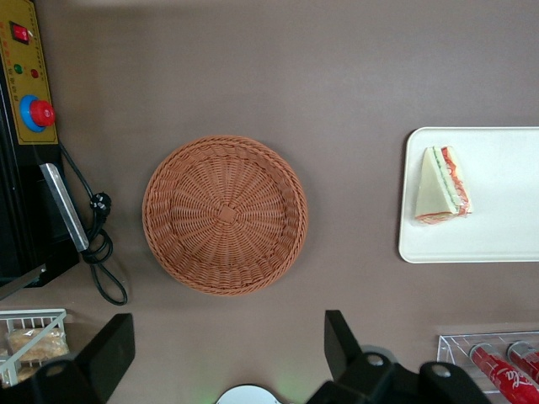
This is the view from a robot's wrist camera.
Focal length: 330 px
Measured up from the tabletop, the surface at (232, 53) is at 0 inches.
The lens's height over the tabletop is 24 inches.
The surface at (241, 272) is 1 inch above the tabletop.
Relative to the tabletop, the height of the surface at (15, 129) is 5 inches.
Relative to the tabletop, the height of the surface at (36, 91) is 2 inches.
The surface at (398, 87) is 0 inches above the tabletop.
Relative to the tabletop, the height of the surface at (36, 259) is 5 inches.
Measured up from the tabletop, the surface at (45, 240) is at 4 inches.
